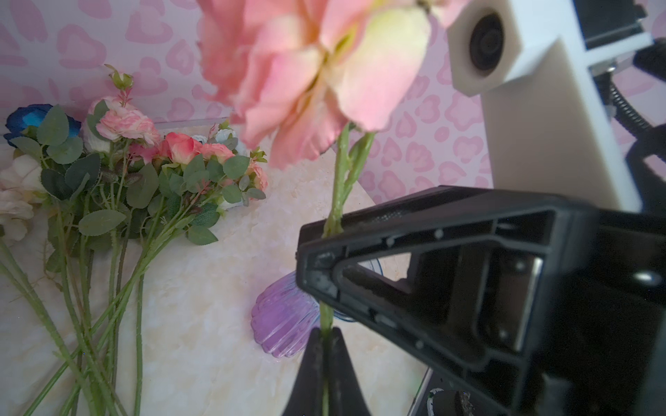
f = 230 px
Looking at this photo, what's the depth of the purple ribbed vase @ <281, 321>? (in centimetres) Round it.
32cm

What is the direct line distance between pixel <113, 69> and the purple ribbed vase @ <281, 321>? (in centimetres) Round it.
48cm

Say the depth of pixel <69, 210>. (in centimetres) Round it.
31cm

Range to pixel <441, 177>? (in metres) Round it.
0.63m

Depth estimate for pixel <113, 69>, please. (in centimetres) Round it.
39cm

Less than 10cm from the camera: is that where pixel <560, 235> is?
Yes

